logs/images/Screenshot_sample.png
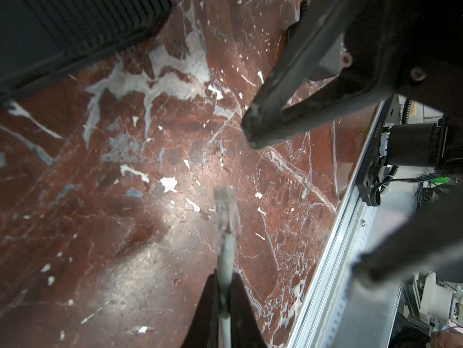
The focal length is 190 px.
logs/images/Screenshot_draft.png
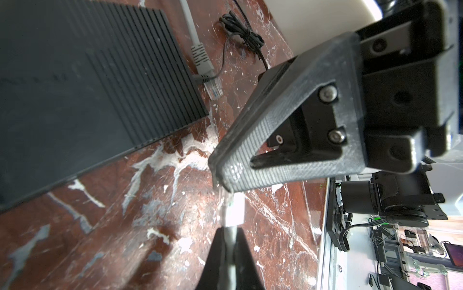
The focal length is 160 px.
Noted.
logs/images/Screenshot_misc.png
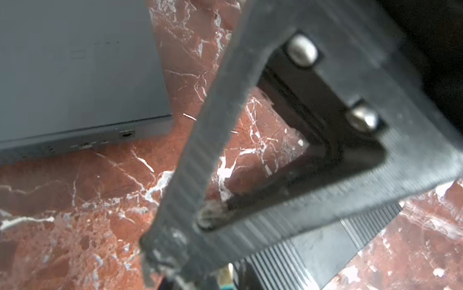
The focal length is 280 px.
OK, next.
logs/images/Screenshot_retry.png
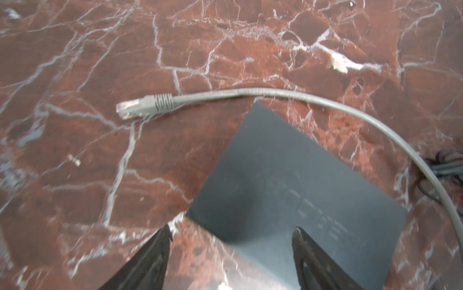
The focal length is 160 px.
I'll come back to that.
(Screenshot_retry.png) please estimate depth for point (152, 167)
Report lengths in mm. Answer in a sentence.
Judging by eye, point (152, 167) is 143 millimeters from the camera.
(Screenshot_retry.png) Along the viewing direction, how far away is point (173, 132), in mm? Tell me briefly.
The image puts point (173, 132) at a depth of 151 millimeters.
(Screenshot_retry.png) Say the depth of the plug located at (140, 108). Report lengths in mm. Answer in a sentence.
The z-distance from the camera to the plug located at (140, 108) is 134 millimeters.
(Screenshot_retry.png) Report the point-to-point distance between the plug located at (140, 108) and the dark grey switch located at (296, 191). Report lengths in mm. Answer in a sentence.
The straight-line distance between the plug located at (140, 108) and the dark grey switch located at (296, 191) is 142 millimeters.
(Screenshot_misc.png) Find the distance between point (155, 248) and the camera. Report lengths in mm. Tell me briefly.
In camera coordinates, point (155, 248) has a depth of 75 millimeters.
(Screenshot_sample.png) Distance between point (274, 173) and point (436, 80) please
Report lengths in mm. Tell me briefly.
Point (274, 173) and point (436, 80) sit about 115 millimeters from each other.
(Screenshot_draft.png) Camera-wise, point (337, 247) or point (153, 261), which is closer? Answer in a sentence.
Comparing point (337, 247) and point (153, 261), the smaller distance from the camera belongs to point (153, 261).
